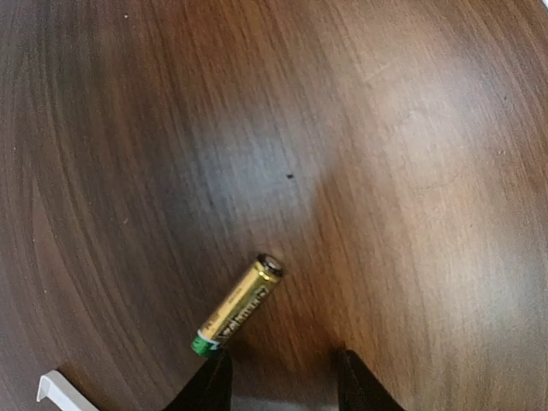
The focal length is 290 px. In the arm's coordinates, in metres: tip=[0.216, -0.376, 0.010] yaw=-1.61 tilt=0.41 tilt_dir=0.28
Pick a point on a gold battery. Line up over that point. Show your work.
Gold battery: at (238, 305)
Where the gripper would land: (285, 358)
Error right in the picture ≈ -0.016 m
Error up in the picture ≈ 0.022 m
Picture right, in the arm's axes = (cos(yaw), sin(yaw)) = (cos(-1.61), sin(-1.61)) = (-0.039, -0.999)
Picture up, in the arm's axes = (-sin(yaw), cos(yaw)) = (0.999, -0.039)
Move = error right × picture right + error up × picture up = -0.016 × (-0.039, -0.999) + 0.022 × (0.999, -0.039) = (0.023, 0.015) m
Target = tip + move = (0.216, -0.376) + (0.023, 0.015) = (0.239, -0.361) m
Length of the move = √(0.023² + 0.015²) = 0.027 m
Lined up before the move (within 0.02 m)? 0.027 ≥ 0.02, so no
